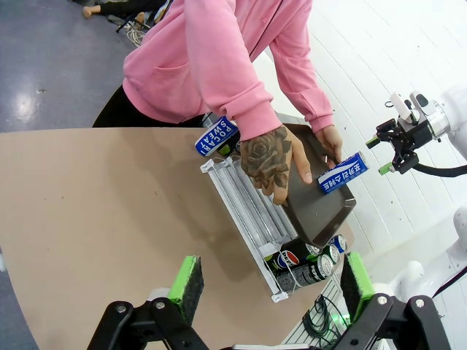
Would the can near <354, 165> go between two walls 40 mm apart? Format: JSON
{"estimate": false}
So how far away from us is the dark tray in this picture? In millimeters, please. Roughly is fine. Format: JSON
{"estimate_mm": 600}
